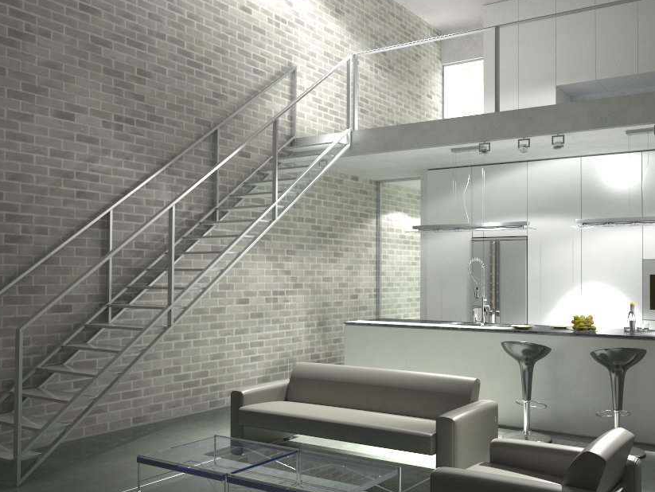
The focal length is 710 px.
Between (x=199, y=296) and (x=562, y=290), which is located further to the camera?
(x=562, y=290)

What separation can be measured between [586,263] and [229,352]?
4402 millimetres

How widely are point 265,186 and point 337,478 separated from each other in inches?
197

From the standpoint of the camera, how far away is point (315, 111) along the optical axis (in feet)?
31.8

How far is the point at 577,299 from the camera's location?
852 centimetres

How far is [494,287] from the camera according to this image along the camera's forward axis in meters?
9.10

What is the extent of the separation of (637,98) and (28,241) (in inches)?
229

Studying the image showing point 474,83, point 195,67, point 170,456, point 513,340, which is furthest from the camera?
point 474,83

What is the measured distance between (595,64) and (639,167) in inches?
120

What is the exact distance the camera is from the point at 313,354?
31.3 feet

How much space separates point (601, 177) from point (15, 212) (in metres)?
6.41

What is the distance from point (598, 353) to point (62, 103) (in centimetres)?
522

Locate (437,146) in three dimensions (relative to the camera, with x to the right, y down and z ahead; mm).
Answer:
(1260, -1135, 8074)

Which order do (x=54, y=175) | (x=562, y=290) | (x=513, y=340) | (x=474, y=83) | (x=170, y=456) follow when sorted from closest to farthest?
1. (x=170, y=456)
2. (x=54, y=175)
3. (x=513, y=340)
4. (x=562, y=290)
5. (x=474, y=83)

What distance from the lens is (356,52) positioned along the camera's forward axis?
10.6 metres

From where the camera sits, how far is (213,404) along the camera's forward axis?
797 centimetres

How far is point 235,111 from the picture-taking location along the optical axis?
8.31m

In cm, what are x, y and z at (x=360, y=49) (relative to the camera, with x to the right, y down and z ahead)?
(49, -295, 1066)

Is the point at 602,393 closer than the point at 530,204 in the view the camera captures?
Yes

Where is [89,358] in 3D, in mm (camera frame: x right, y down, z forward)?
(-2224, 1054, 6649)

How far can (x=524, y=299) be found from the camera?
8.87 metres

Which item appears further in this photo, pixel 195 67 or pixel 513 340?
pixel 195 67

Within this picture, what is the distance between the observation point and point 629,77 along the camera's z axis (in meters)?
10.4
